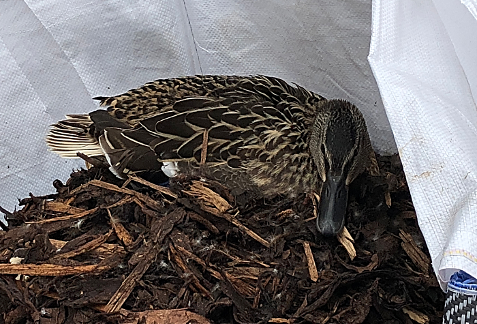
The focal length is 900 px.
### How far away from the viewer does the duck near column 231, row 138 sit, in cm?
About 89.8 cm

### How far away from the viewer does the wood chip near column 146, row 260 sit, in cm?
About 82.5 cm

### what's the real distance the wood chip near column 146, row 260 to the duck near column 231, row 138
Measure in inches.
About 6.1 in

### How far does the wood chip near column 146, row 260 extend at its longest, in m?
About 0.115 m

